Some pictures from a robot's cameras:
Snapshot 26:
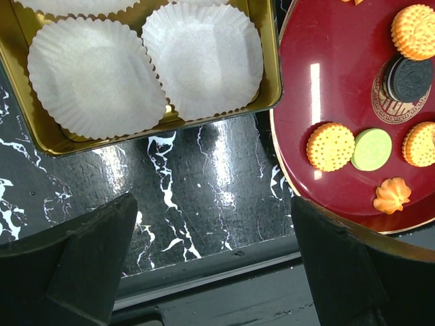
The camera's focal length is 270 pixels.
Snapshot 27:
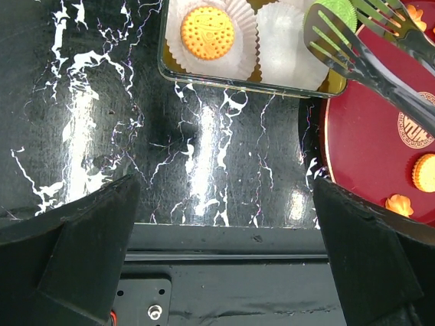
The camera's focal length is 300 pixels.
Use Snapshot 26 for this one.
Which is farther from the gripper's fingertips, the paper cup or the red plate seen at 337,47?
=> the red plate
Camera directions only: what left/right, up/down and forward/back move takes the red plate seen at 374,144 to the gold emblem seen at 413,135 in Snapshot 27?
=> 2.2 inches right, 0.5 inches up, 0.5 inches forward
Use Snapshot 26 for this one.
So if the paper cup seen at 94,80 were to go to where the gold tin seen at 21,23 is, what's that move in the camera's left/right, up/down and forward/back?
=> 1.7 inches left, 1.4 inches up, 0.7 inches back
